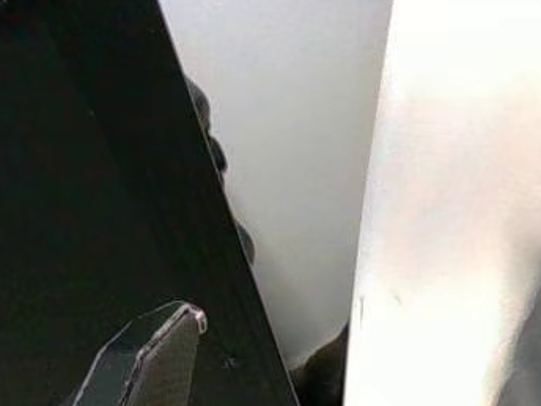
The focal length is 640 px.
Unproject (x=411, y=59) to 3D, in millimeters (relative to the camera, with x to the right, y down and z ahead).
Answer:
(90, -92, 409)

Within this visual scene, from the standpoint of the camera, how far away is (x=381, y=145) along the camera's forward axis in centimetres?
41.9

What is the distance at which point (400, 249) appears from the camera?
16.67 inches

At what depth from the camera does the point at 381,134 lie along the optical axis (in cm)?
41.9

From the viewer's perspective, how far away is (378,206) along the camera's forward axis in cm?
42.4

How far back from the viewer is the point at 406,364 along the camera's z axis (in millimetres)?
422

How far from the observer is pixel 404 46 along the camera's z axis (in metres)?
0.41

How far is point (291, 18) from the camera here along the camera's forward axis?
574 millimetres

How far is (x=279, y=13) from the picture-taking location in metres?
0.57

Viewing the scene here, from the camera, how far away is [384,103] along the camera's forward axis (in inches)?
16.38
